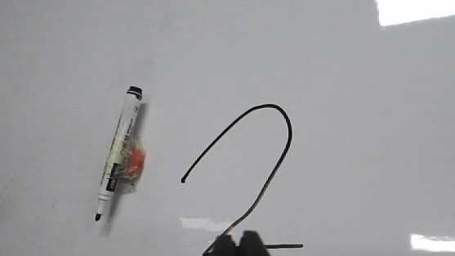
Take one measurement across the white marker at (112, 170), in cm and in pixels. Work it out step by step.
True size ~ 13.5 cm
Opposite edges: (98, 219), (136, 87)
Size in the image = sqrt((136 - 98)**2 + (219 - 87)**2) = 137 px
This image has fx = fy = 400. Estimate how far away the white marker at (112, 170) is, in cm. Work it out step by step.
Distance = focal length * true size / size in the image = 400 * 13.5 / 137 = 39.4 cm
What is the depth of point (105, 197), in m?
0.39
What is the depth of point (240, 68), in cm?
37.7
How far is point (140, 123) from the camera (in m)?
0.42
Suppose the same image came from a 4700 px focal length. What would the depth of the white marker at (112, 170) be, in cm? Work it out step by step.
Distance = focal length * true size / size in the image = 4700 * 13.5 / 137 = 463.1 cm
